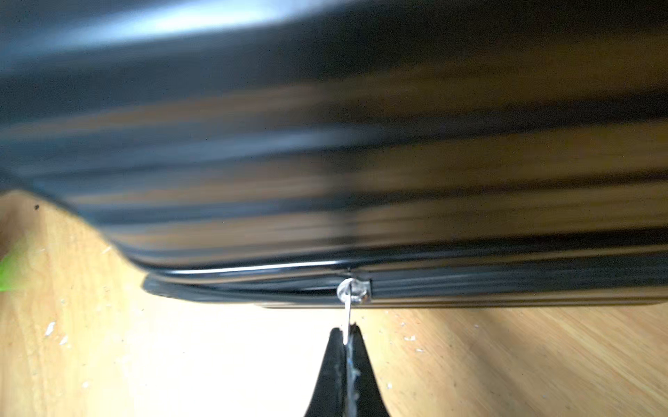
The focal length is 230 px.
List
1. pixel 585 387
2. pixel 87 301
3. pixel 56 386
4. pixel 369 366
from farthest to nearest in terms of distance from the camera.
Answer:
pixel 87 301 → pixel 56 386 → pixel 585 387 → pixel 369 366

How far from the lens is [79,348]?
0.714 feet

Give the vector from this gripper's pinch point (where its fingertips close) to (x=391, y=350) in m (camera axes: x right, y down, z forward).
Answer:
(0.043, 0.050, 0.082)

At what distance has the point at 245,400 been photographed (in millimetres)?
176

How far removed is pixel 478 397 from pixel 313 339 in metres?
0.12

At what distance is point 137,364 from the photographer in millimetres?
202

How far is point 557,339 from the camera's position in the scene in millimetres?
165

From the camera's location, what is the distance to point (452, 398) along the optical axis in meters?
0.16

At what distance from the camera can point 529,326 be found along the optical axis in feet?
0.56

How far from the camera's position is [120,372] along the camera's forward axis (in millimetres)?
202

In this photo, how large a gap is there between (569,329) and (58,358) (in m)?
0.43

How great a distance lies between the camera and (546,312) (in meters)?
0.17

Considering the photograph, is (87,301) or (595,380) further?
(87,301)

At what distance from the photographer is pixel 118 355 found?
20.9 centimetres

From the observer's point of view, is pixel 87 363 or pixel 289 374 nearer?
pixel 289 374

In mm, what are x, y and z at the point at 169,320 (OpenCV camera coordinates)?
(-152, 97, 216)

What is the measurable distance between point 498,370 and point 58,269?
43.9cm

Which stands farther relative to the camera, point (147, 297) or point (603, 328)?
point (147, 297)

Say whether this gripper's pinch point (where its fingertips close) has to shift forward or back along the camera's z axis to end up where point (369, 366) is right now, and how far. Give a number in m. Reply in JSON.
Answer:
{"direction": "back", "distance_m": 0.023}

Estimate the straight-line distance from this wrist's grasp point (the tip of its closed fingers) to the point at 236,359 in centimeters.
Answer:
14.1

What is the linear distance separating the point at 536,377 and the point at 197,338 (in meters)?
0.26

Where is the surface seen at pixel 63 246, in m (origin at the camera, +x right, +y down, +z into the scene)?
(-0.325, 0.043, 0.280)

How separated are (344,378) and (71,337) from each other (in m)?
0.30

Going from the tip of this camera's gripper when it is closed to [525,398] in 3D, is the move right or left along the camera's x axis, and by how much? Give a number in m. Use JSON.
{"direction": "right", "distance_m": 0.125}

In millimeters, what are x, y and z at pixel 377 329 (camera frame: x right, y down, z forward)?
(34, 90, 185)

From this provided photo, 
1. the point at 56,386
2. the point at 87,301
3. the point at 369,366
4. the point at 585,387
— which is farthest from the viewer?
the point at 87,301

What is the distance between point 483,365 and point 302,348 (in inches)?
5.19
